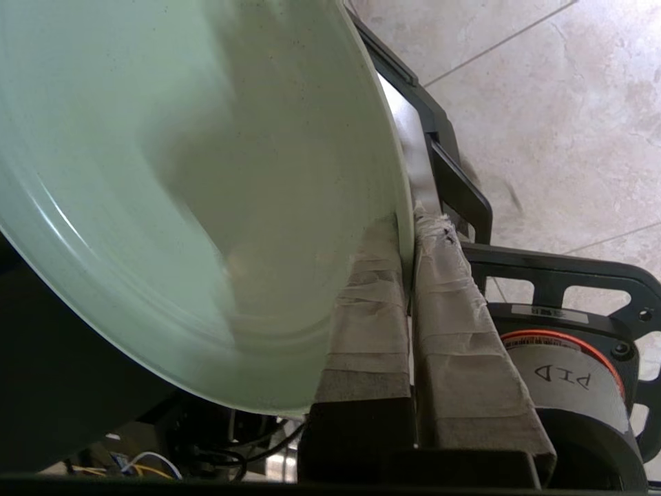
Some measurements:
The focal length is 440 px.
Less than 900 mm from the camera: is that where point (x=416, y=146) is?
yes
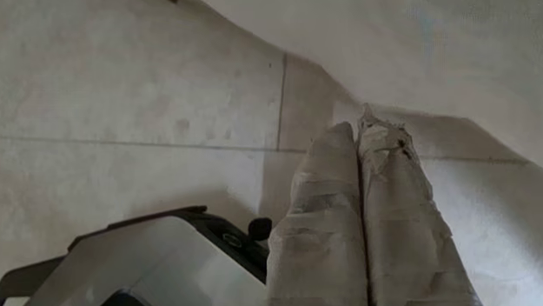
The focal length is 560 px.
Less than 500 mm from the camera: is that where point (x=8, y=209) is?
no
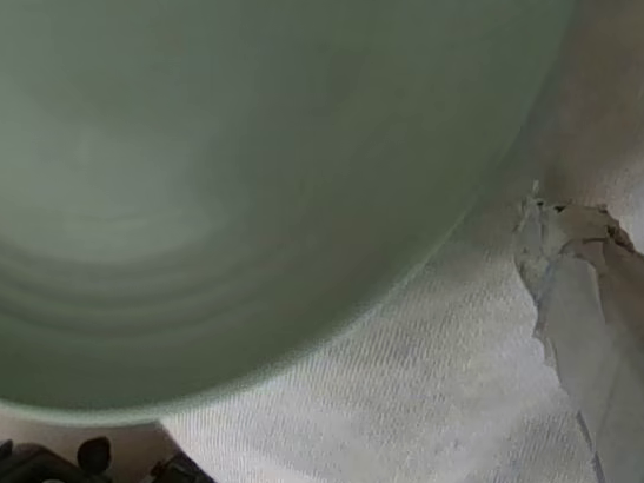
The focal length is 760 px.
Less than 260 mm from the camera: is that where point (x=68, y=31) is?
yes
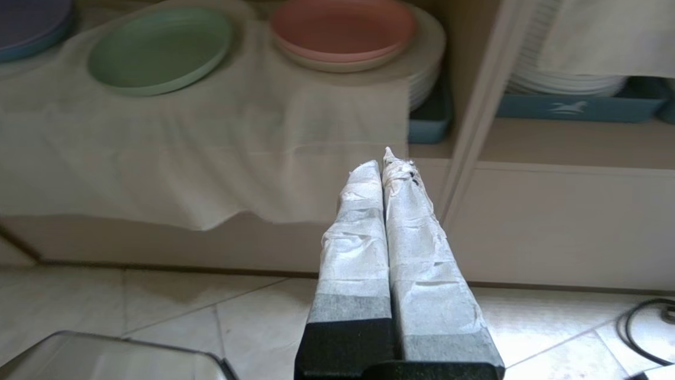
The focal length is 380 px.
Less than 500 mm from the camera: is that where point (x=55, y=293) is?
no
